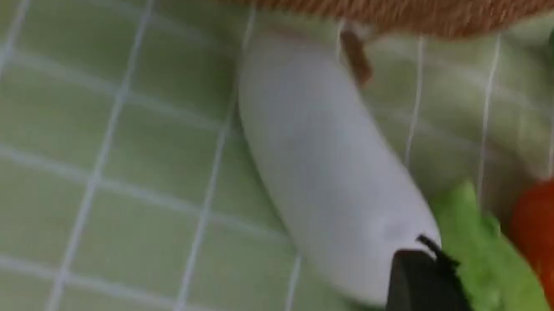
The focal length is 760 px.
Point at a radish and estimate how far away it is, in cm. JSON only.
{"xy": [321, 170], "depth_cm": 29.3}
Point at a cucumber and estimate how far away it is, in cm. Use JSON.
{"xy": [493, 280], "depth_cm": 31.3}
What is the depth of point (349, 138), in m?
0.295
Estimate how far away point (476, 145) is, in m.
0.395
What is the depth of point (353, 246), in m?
0.289
